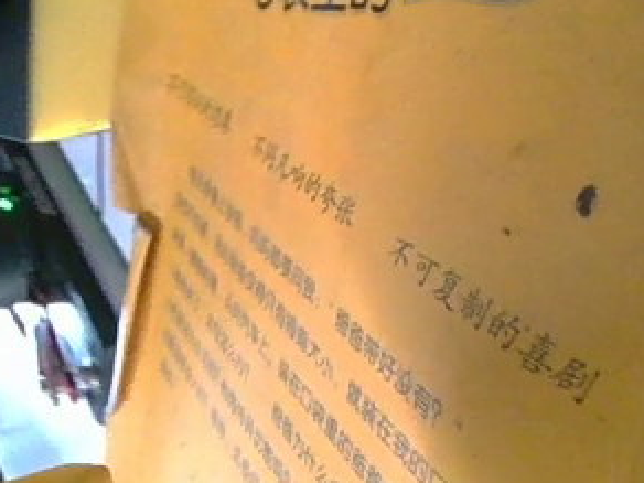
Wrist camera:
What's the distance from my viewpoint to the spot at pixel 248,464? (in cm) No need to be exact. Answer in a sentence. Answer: Measured from the camera, the spot at pixel 248,464 is 14 cm away.
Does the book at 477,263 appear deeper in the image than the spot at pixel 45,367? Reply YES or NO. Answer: NO
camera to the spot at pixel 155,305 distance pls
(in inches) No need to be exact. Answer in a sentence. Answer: The camera is separated from the spot at pixel 155,305 by 7 in.
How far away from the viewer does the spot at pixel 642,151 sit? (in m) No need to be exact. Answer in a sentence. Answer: The depth of the spot at pixel 642,151 is 0.07 m.
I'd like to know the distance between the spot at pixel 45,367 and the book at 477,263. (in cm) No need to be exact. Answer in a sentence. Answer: The segment joining the spot at pixel 45,367 and the book at 477,263 has a length of 39 cm.
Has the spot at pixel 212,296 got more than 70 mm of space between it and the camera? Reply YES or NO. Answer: YES
